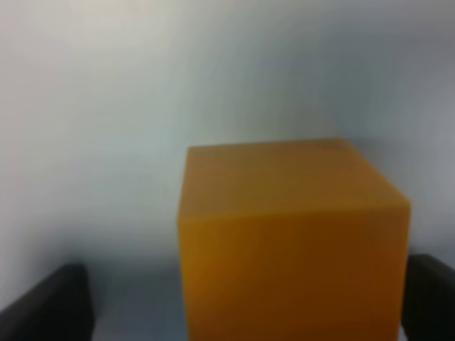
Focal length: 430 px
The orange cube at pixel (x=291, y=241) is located 3.8 centimetres from the end effector's fingertips.
